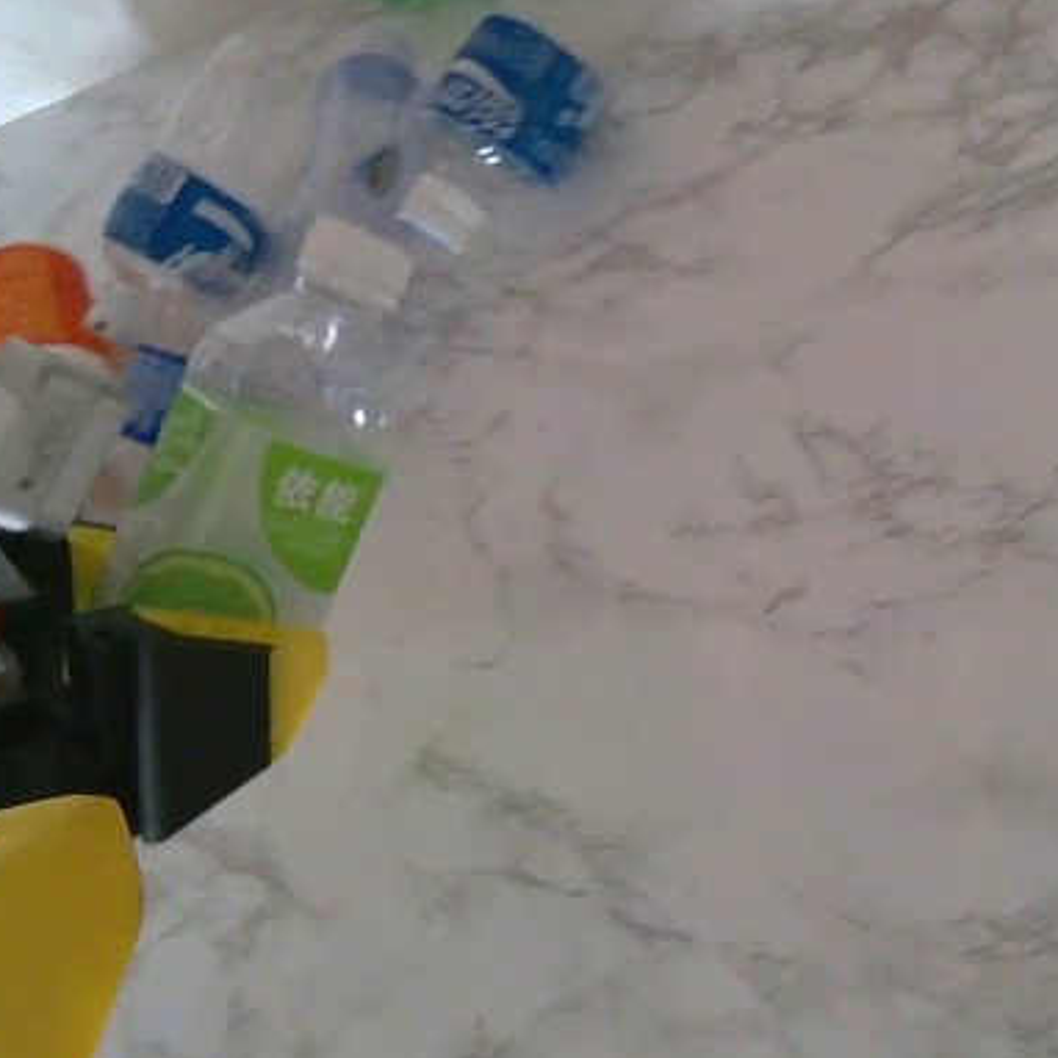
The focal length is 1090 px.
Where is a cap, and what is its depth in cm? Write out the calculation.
Position in the image: (433, 209)
Opposite edges: (411, 192), (474, 232)
Size in the image = sqrt((474 - 411)^2 + (232 - 192)^2) = 75 px
True size: about 2.9 cm
Depth = focal length * true size / size in the image = 1090 * 2.9 / 75 = 42.1 cm
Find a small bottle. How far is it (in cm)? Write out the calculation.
Position in the image: (508, 114)
Opposite edges: (481, 27), (596, 109)
Size in the image = sqrt((596 - 481)^2 + (109 - 27)^2) = 141 px
True size: about 5.7 cm
Depth = focal length * true size / size in the image = 1090 * 5.7 / 141 = 44.1 cm
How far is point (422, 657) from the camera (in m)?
0.410
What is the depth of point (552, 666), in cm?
38.2
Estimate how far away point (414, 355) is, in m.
0.474
